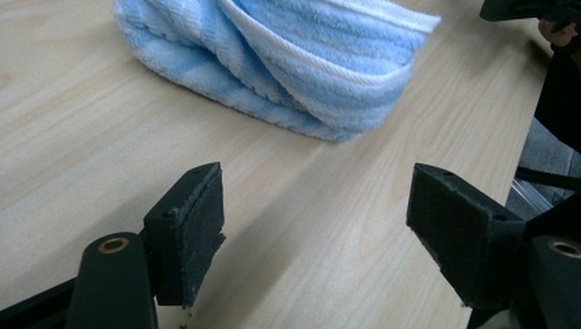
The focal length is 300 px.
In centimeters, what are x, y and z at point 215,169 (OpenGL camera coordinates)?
(-2.3, -0.2, -9.3)

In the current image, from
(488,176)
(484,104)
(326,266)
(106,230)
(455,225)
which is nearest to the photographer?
(455,225)

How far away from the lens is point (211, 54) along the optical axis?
142mm

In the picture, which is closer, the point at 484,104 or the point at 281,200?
the point at 281,200

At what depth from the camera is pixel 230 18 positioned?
12.0 cm

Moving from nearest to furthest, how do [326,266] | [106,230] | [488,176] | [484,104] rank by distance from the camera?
[106,230] → [326,266] → [488,176] → [484,104]

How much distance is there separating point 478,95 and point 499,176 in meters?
0.07

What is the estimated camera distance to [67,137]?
123mm

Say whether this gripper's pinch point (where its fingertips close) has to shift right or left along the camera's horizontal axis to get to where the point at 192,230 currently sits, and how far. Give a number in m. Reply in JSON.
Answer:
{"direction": "left", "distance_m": 0.034}

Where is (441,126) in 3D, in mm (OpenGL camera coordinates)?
(110, 27, -213)

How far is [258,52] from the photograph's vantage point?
122 mm

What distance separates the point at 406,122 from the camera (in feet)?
0.66

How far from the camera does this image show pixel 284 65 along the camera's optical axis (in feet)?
0.38

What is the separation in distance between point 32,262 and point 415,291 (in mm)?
164

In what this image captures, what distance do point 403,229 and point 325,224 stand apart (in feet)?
0.16

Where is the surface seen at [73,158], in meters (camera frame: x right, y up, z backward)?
(-0.088, 0.002, -0.120)

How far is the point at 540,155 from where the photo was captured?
1.34 m

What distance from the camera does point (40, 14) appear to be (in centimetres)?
14.1

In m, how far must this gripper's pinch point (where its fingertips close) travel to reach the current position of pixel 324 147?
0.06

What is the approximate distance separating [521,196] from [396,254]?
4.472ft

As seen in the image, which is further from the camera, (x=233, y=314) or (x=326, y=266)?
(x=326, y=266)

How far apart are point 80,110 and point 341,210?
0.13 m

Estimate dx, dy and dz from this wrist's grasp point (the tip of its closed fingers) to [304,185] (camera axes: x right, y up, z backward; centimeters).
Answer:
(-0.3, -0.5, -4.1)

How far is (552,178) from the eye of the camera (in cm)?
112.9

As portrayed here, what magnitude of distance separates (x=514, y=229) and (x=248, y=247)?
0.10m

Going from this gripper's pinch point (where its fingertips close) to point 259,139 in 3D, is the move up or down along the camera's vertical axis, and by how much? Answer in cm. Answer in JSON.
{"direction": "up", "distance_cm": 2.0}
